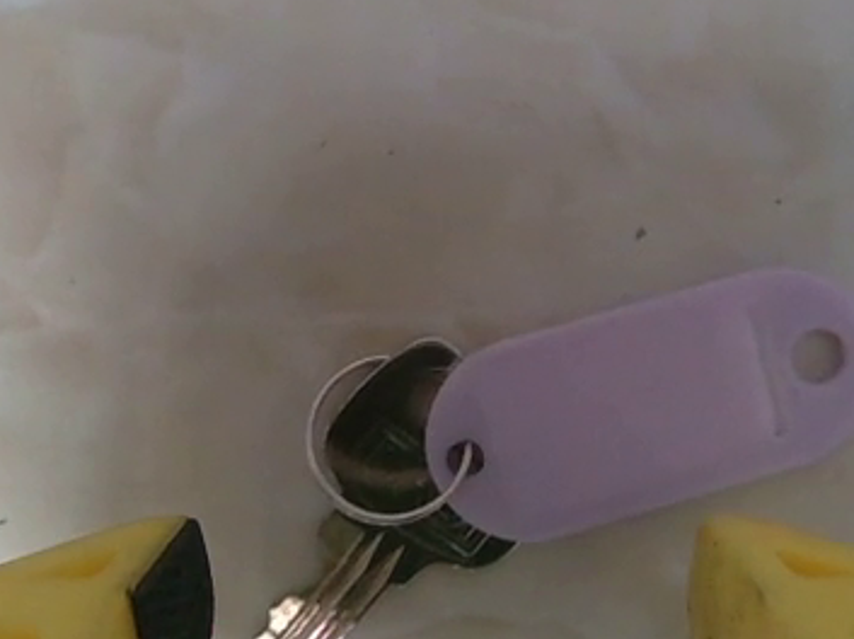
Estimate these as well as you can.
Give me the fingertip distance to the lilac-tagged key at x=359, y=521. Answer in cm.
1.5 centimeters
